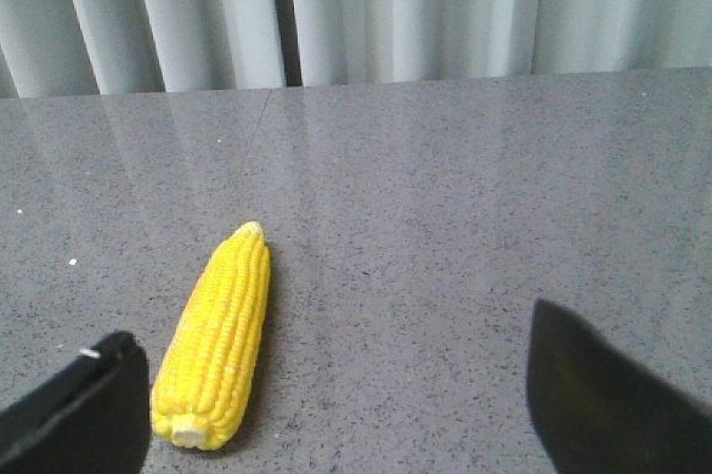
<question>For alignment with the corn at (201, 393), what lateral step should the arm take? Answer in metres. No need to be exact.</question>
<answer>Best guess: 0.07 m left.</answer>
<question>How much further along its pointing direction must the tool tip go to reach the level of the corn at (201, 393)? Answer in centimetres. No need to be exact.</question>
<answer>15 cm along the approach axis.</answer>
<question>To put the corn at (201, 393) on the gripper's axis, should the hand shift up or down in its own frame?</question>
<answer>Go down.</answer>
